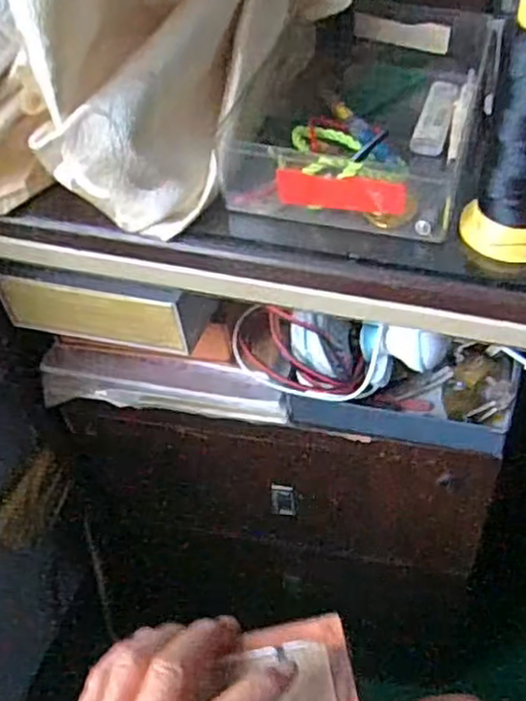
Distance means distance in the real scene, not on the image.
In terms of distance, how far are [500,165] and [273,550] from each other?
468 mm

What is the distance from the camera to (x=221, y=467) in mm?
721

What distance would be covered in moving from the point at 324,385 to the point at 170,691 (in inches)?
10.92

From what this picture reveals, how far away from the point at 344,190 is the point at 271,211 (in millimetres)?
51

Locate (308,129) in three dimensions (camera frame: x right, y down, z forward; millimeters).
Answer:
(34, -134, 482)

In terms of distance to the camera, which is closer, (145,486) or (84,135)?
(84,135)

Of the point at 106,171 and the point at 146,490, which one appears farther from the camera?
the point at 146,490

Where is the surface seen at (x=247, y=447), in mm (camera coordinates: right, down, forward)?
(-13, 104, 718)

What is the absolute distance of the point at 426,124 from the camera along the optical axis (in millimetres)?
475

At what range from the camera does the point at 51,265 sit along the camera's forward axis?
1.768ft

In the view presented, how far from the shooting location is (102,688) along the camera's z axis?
0.364 m

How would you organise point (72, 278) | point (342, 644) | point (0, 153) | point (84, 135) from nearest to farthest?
point (342, 644), point (84, 135), point (0, 153), point (72, 278)

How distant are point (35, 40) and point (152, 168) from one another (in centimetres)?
7.4

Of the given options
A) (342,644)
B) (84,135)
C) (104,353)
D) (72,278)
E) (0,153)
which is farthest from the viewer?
(104,353)

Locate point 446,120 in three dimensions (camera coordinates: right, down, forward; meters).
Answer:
(0.123, -0.144, 0.473)

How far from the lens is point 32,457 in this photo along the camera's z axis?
27.27 inches

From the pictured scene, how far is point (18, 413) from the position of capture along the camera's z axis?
2.262ft

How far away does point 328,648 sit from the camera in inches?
14.23

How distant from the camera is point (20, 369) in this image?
0.690 m

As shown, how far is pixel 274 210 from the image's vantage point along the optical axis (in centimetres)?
43.4

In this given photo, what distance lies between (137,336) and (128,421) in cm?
17.1

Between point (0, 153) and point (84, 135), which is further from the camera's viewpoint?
point (0, 153)

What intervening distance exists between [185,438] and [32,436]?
0.137 metres
